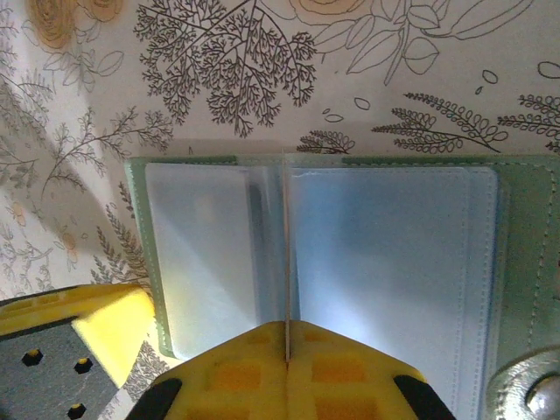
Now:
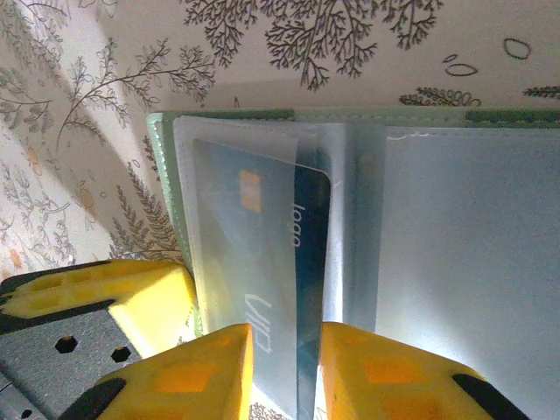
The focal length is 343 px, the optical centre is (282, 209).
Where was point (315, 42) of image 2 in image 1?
[241, 104]
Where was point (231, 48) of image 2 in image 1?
[183, 111]
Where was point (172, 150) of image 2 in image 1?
[144, 188]
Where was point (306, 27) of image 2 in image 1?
[234, 95]
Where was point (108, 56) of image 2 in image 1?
[88, 121]
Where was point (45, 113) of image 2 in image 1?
[31, 170]
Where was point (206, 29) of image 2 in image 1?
[164, 98]
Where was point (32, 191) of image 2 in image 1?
[16, 241]
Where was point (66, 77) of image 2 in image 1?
[51, 139]
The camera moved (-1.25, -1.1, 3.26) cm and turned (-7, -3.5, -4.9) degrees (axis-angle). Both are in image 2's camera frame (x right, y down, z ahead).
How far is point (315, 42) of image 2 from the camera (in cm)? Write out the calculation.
In image 1: (241, 104)
Lens distortion: small
Corrected for the turn = (241, 104) rotated by (7, 3.5, 4.9) degrees = (272, 54)
Parallax in x = 272 − 315 = -43 px
Pixels from centre = 272 − 282 = -10 px
Depth = (focal length × move right − pixels from centre × move ahead) / parallax = (343 × (-1.25) − (-10) × 3.26) / (-43) = (-428.75 − (-32.6)) / (-43) = -396.15 / (-43) = 9.2 cm
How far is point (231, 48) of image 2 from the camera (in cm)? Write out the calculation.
In image 1: (183, 111)
Lens distortion: small
Corrected for the turn = (183, 111) rotated by (7, 3.5, 4.9) degrees = (212, 58)
Parallax in x = 212 − 231 = -19 px
Pixels from centre = 212 − 282 = -70 px
Depth = (focal length × move right − pixels from centre × move ahead) / parallax = (343 × (-1.25) − (-70) × 3.26) / (-19) = (-428.75 − (-228.2)) / (-19) = -200.55 / (-19) = 10.6 cm
